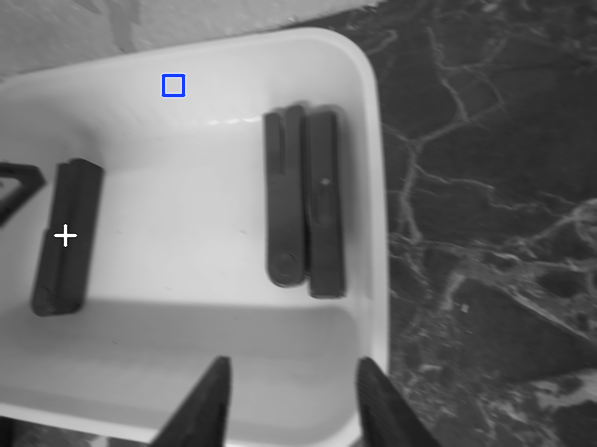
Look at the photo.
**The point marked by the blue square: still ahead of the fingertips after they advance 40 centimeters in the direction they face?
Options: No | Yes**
No

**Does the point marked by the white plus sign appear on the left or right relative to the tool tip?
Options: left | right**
left

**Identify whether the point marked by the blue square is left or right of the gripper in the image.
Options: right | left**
left

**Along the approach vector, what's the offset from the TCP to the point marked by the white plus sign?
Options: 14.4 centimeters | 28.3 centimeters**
14.4 centimeters

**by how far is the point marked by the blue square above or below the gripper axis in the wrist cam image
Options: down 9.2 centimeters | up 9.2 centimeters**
up 9.2 centimeters

